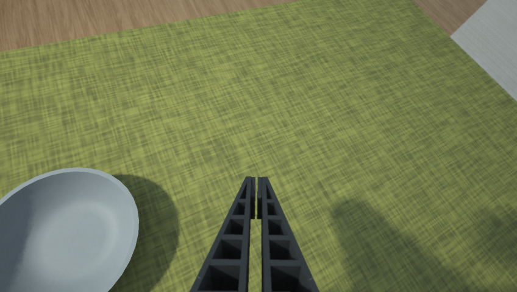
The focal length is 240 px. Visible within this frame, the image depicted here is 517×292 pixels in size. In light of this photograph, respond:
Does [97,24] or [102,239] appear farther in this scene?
[97,24]

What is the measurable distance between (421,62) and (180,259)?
14.12 inches

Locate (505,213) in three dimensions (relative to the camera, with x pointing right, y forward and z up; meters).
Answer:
(0.238, 0.227, -0.066)

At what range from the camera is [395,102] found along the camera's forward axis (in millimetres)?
269

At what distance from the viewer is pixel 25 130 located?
0.631ft

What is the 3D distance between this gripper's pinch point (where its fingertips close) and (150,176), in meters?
0.11

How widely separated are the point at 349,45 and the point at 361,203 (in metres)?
0.20

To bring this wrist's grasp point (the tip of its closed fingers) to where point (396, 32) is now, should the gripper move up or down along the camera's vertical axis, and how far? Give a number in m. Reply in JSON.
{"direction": "up", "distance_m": 0.179}

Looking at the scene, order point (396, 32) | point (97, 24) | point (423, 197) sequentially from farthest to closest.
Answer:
point (97, 24)
point (396, 32)
point (423, 197)

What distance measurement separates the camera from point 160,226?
17.7 centimetres

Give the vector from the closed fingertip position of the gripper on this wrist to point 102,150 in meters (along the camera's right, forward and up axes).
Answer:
(-0.128, 0.075, 0.017)

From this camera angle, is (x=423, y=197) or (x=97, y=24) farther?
(x=97, y=24)

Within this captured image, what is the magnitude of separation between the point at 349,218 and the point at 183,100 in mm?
185

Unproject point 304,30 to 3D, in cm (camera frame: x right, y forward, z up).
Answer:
(5.8, 29.9, 14.7)

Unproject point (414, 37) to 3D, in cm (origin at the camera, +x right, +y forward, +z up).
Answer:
(21.8, 32.8, 15.1)

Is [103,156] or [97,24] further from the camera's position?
[97,24]

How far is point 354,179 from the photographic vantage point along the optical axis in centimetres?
21.8

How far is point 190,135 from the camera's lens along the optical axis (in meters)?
0.21

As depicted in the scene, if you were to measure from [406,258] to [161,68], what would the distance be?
28.4cm

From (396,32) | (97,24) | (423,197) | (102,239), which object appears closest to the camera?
(102,239)

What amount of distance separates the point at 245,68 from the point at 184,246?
0.604 feet

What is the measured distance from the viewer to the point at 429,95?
0.28m

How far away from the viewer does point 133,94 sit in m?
0.22

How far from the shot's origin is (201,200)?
19.0 cm

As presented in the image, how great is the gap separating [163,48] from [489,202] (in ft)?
1.19

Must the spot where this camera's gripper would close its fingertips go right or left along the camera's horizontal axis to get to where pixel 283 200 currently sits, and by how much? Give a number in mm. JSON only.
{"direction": "right", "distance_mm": 22}

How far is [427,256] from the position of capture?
198 millimetres
